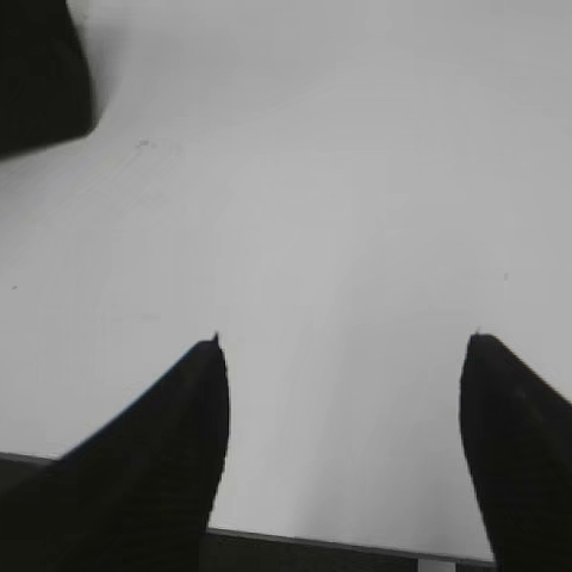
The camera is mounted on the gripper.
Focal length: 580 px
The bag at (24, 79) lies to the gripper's left.
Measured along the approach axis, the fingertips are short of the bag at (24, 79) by 34.1 cm.
